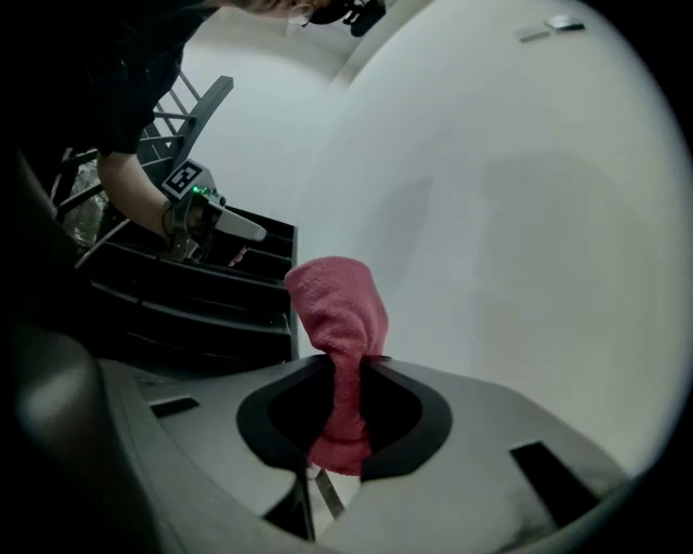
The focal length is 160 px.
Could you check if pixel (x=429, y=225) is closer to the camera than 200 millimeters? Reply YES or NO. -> NO
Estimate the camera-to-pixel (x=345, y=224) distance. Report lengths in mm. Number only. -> 527
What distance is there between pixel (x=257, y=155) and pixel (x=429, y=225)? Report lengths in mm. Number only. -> 2581
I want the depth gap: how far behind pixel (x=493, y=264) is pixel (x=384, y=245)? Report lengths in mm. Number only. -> 182
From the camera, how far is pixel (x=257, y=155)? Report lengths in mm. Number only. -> 1793
